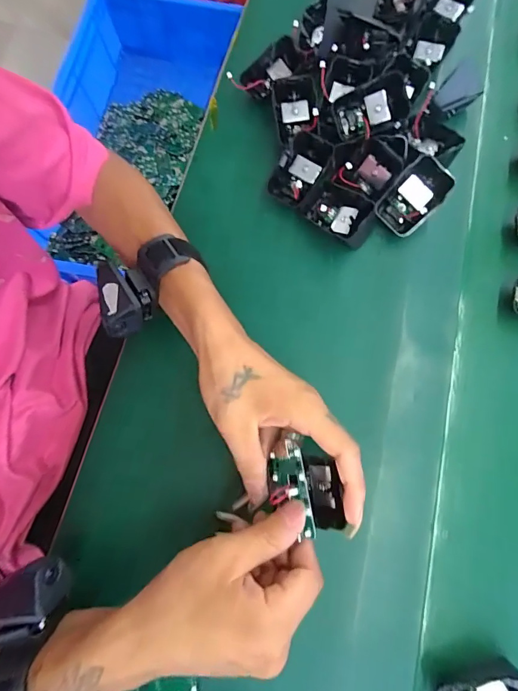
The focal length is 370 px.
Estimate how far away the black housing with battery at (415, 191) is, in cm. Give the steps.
Endpoints: (442, 165), (385, 226)
True size ≈ 7.9 cm
Size in pixels = √((442 − 385)² + (226 − 165)²) = 83 px
Depth = focal length × true size / size in pixels = 370 × 7.9 / 83 = 35.2 cm
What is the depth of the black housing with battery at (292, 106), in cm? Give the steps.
Endpoints: (284, 78), (284, 146)
True size ≈ 6.9 cm
Size in pixels = 146 − 78 = 68 px
Depth = focal length × true size / size in pixels = 370 × 6.9 / 68 = 37.5 cm
